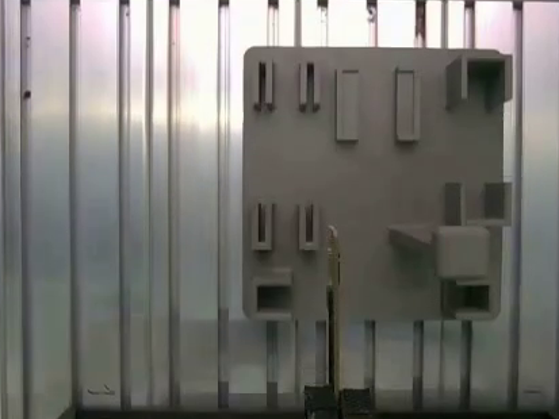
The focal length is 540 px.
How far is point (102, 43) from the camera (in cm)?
42.9
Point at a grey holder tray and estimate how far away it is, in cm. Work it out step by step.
Position in the image: (375, 143)
Endpoints: (375, 319), (378, 49)
Size in pixels = sqrt((378 - 375)^2 + (319 - 49)^2) = 270 px
Actual size: about 21.6 cm
Depth = focal length * actual size / size in pixels = 540 * 21.6 / 270 = 43.2 cm
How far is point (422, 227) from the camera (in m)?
0.418
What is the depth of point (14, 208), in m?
0.430
